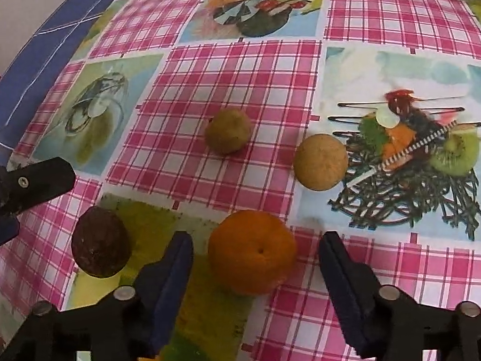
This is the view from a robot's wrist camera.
Prompt: If a robot told to pick up whichever of the dark wrinkled fruit at <101, 249> or the smaller orange fruit at <250, 249> is on the right grabbed the wrong one, which did it grab?
Response: The dark wrinkled fruit.

Prompt: In the camera image, is it false that the dark wrinkled fruit at <101, 249> isn't on the brown fruit at <321, 159>'s left?
Response: Yes.

